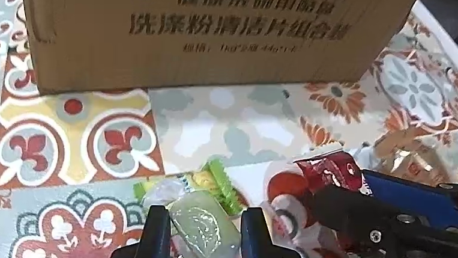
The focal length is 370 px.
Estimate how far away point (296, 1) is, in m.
0.18
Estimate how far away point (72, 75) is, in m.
0.19
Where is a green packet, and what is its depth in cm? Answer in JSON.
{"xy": [210, 178], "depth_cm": 17.9}
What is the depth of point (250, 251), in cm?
9.8
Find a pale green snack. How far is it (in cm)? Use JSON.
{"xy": [201, 221], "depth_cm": 13.0}
